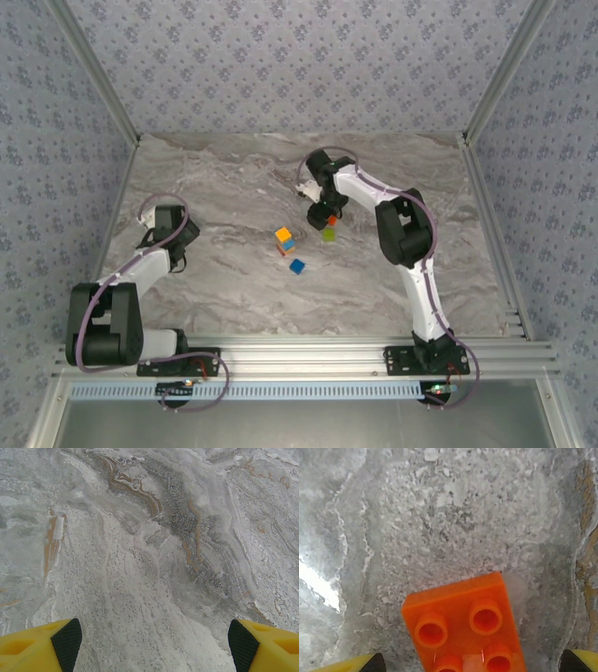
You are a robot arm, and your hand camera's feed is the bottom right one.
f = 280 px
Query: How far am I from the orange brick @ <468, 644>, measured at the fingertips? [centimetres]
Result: The orange brick @ <468, 644> is 1.4 centimetres away.
